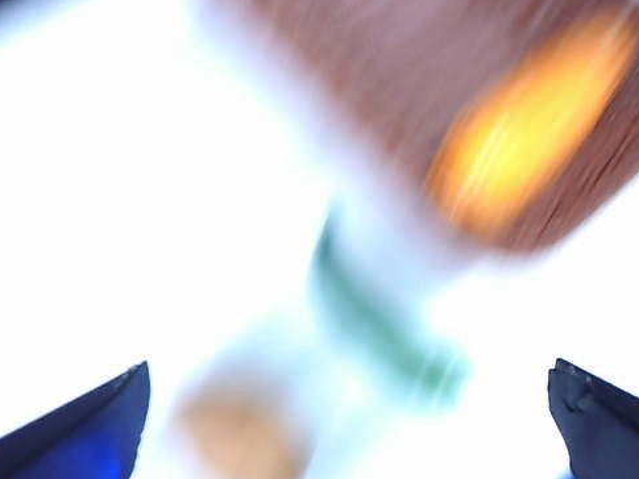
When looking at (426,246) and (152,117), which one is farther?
(152,117)

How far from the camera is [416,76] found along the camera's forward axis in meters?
0.406

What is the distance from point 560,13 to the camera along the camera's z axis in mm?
397

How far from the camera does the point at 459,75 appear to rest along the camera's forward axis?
399 mm

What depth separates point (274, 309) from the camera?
1.321ft

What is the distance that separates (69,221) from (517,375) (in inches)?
13.03

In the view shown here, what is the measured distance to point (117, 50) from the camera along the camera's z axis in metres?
0.506

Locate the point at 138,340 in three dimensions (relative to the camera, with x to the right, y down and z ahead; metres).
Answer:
(-0.120, 0.068, 0.406)

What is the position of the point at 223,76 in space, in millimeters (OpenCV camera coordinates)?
(-76, -129, 485)

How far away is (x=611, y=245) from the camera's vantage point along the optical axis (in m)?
0.405

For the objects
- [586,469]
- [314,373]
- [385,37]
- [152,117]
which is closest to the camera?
[586,469]

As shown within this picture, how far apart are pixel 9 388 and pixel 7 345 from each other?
0.098 ft

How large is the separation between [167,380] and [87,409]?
30.0 centimetres

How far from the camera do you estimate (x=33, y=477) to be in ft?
0.278

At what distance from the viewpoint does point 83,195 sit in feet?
1.491

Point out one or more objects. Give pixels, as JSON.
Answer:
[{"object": "basket", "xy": [369, 61]}]

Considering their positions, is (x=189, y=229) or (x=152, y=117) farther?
(x=152, y=117)

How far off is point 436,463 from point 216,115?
0.983 feet
